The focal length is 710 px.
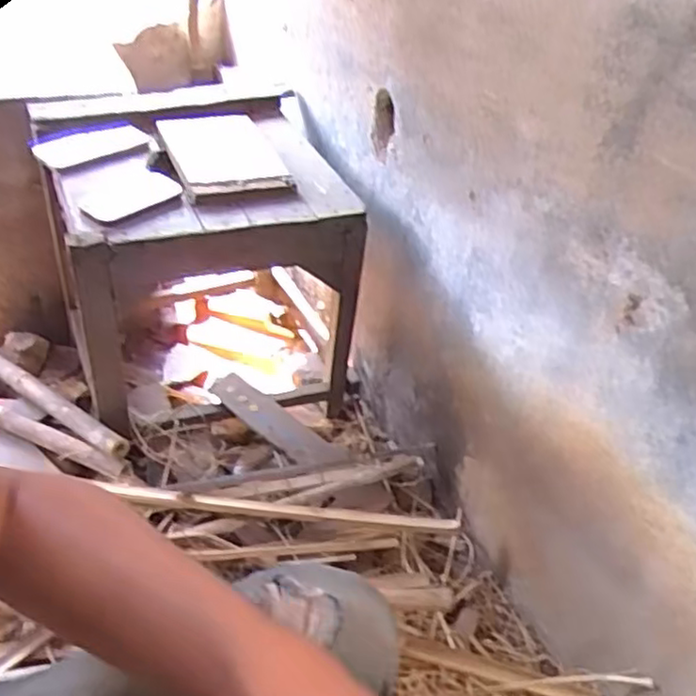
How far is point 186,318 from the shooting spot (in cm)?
154.3

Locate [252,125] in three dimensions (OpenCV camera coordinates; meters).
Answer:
(-0.170, -0.395, 1.255)

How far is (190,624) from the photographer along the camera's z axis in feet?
1.04

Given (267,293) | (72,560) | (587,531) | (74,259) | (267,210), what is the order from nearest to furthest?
(72,560)
(587,531)
(74,259)
(267,210)
(267,293)

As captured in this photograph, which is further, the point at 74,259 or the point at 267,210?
the point at 267,210

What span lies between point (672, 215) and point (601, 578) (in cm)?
45.0

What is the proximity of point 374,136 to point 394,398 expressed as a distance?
0.46 meters

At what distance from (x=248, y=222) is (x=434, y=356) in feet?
1.17

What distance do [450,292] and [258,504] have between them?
42.5cm

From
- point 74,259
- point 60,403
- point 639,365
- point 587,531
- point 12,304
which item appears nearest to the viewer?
point 639,365

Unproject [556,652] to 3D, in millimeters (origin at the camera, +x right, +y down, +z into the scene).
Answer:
(286, 418, 969)

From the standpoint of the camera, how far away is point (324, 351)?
140.7 centimetres

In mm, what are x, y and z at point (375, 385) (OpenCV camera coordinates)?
(52, 70, 1326)

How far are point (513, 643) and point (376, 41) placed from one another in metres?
0.90

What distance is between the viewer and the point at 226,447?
1.28 m

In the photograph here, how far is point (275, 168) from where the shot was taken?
118.8cm

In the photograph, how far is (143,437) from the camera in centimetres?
117.8

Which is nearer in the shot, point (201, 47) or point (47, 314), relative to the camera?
point (47, 314)

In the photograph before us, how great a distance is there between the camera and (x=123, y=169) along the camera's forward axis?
3.645 ft

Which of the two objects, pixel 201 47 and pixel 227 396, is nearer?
pixel 227 396

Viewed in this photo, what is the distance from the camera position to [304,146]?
125.0 centimetres

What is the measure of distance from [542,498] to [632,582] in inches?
6.39

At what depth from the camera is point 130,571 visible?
0.35 metres
